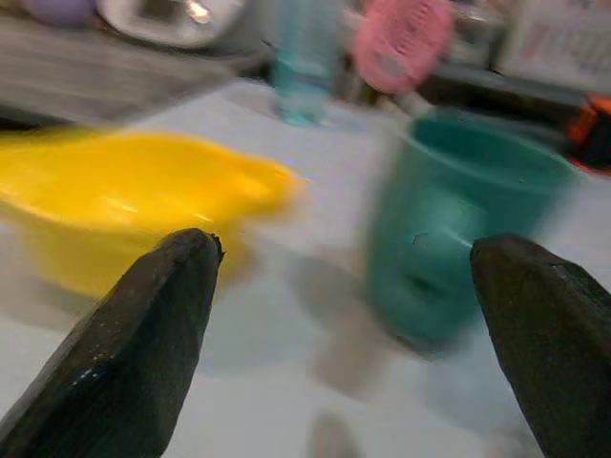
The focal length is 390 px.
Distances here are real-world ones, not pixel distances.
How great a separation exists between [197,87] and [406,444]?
536 millimetres

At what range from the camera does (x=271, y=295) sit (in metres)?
0.202

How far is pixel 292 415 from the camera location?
14.5 centimetres

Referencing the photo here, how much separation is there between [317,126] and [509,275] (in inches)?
16.96

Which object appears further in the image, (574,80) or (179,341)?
(574,80)

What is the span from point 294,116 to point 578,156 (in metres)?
0.384

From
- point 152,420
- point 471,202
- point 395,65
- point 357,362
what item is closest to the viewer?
point 152,420

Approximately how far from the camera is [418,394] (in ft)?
0.535

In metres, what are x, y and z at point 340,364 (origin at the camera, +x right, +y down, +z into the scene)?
(0.015, 0.063, 0.170)

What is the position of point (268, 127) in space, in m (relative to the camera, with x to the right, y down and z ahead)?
(-0.045, -0.112, 0.455)

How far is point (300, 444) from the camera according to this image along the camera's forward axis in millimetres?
137

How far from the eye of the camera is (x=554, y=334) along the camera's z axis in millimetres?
68

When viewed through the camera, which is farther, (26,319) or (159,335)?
(26,319)

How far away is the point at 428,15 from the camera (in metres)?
0.530

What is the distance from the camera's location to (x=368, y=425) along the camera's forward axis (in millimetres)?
147

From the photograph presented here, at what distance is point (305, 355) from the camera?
171 millimetres

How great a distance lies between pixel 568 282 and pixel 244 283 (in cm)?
15.9

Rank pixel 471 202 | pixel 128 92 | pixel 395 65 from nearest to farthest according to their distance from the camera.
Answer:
1. pixel 471 202
2. pixel 128 92
3. pixel 395 65

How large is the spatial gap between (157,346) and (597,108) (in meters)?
0.625

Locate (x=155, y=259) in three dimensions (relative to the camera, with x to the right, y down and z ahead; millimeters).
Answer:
(-30, 7, 77)

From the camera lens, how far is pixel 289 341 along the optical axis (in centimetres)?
17.7

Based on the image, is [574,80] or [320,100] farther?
[574,80]

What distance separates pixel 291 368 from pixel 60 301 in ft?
0.351
